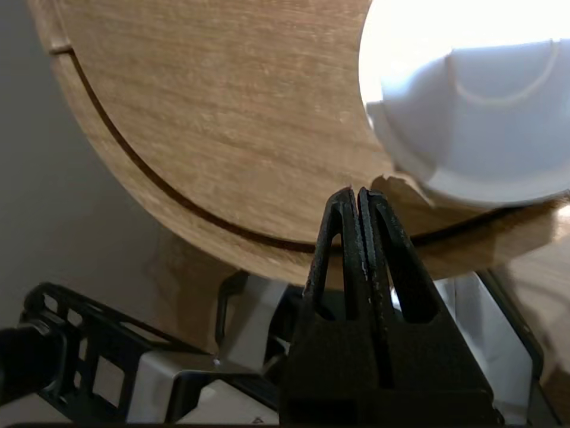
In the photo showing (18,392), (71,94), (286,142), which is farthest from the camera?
(18,392)

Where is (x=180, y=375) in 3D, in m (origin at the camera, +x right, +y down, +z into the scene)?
(-0.112, 0.174, 0.418)

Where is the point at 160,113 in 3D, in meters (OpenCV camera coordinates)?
(-0.075, -0.061, 0.240)

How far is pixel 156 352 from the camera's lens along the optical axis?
439 mm

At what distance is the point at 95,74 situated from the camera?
0.264 m

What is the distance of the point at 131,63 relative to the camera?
0.808 ft

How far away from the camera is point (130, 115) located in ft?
0.827

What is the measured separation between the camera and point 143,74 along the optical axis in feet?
0.795

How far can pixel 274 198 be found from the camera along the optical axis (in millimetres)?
205

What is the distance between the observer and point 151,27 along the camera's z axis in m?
0.233

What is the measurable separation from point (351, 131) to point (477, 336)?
0.489 m

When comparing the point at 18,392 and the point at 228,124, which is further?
the point at 18,392

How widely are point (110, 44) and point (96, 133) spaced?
0.057 meters

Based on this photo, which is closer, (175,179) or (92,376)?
(175,179)

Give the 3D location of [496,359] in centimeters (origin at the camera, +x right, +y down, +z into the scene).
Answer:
(30.8, 21.1, 52.6)

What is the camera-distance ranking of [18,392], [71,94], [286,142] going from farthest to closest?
[18,392] > [71,94] > [286,142]

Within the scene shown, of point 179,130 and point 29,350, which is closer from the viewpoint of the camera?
point 179,130

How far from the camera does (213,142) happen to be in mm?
223

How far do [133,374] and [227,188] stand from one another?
33.0cm

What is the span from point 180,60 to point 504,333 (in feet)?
1.774

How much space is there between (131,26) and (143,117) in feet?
0.180

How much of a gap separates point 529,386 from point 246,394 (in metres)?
0.414

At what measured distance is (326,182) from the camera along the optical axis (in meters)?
0.186
